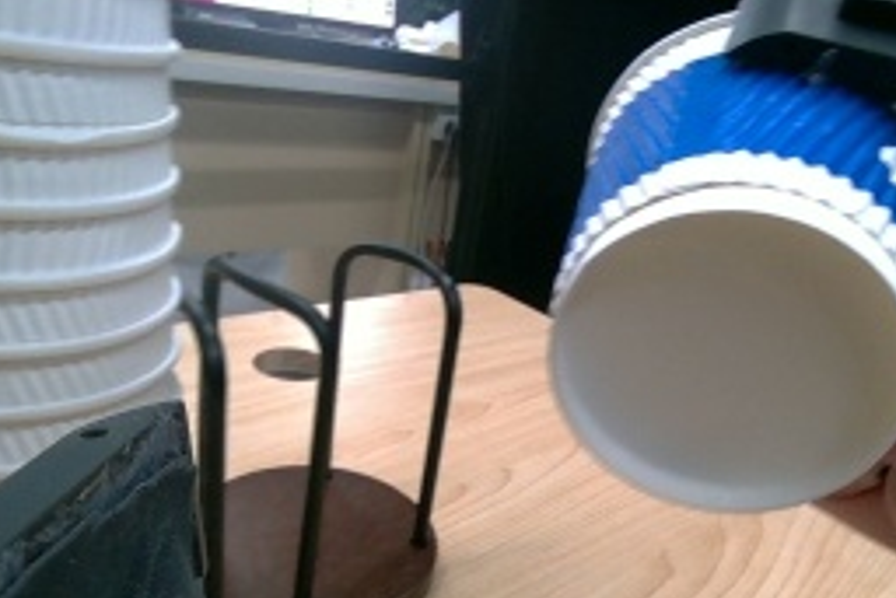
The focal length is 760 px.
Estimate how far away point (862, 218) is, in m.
0.105
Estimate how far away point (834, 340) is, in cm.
10.9
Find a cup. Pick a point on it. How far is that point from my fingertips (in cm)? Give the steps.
Where the fingertips would meet: at (565, 459), depth ≈ 11.2 cm
Cup: at (740, 340), depth ≈ 11.3 cm
Forward = object depth - fingertip depth = 11.3 - 11.2 = 0.1 cm
Right of the fingertips ≈ 2.6 cm
Down from the fingertips ≈ -1.8 cm
Total distance = √(forward² + right² + down²) = √(0.1² + 2.6² + (-1.8)²) = 3.2 cm
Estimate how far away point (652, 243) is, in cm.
10.7
